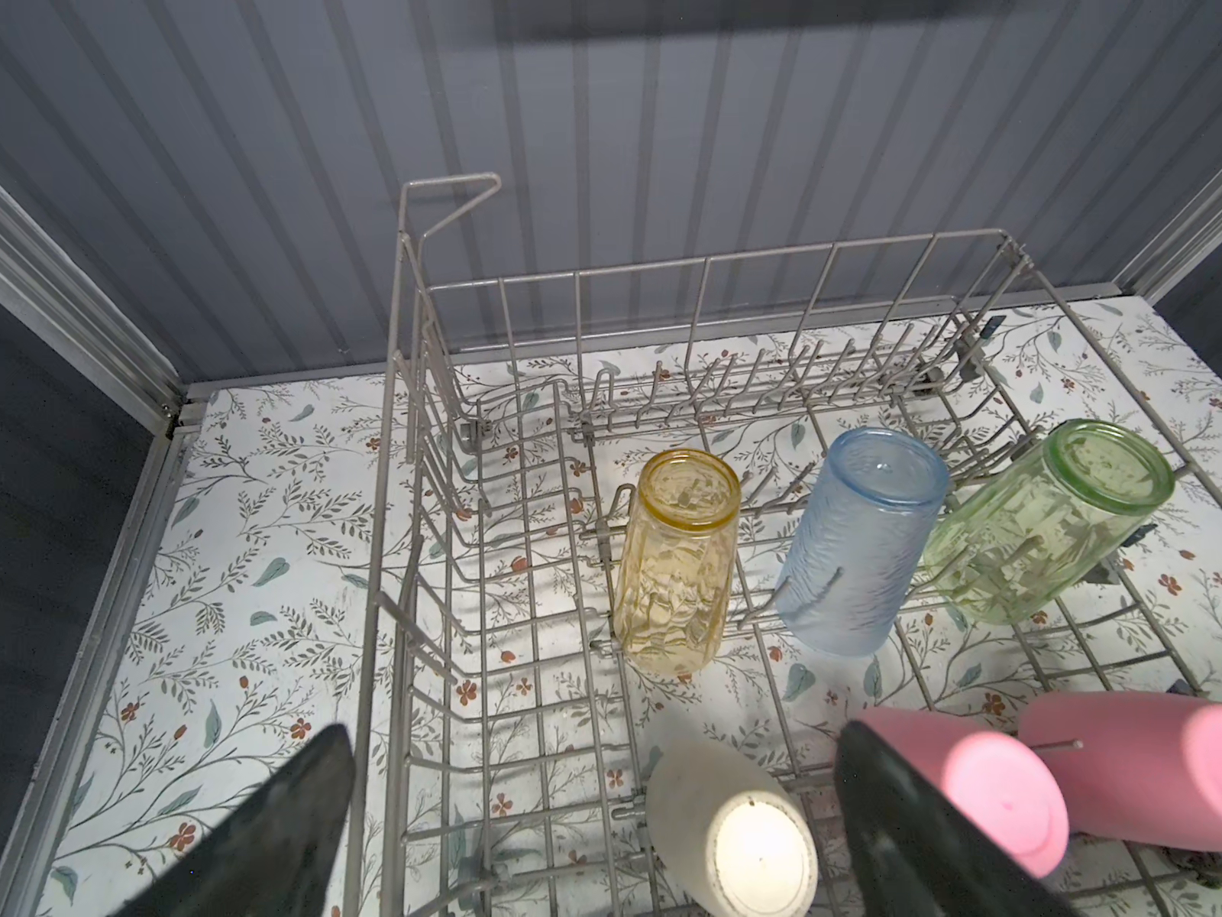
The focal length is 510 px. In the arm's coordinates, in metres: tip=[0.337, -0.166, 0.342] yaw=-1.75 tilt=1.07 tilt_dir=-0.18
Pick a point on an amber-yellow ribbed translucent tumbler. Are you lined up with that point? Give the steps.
Amber-yellow ribbed translucent tumbler: at (677, 564)
Spot straight below the gripper: (594, 814)
Gap right in the image ≈ 0.049 m
Gap up in the image ≈ 0.111 m
Image right, in the arm's axes = (cos(yaw), sin(yaw)) = (cos(-1.75), sin(-1.75)) = (-0.178, -0.984)
Image up, in the arm's axes = (-sin(yaw), cos(yaw)) = (0.984, -0.178)
Move = gap right × image right + gap up × image up = 0.049 × (-0.178, -0.984) + 0.111 × (0.984, -0.178) = (0.101, -0.068) m
Goal = tip + move = (0.337, -0.166) + (0.101, -0.068) = (0.438, -0.234) m
Length of the move = √(0.101² + (-0.068)²) = 0.122 m
Lined up (within 0.02 m)? 0.122 ≥ 0.02, so no
